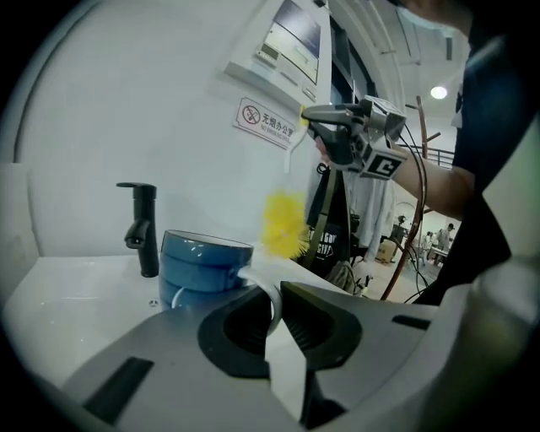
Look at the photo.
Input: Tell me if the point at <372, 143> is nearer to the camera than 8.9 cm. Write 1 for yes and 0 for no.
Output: 0
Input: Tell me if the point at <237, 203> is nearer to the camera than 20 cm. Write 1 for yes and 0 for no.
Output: 0
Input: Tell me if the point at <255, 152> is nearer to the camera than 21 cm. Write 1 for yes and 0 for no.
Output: 0
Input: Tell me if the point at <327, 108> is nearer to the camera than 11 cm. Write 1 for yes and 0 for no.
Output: 0
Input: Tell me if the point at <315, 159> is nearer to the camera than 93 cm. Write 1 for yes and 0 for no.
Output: 1
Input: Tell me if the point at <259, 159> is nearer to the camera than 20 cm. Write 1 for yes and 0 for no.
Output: 0
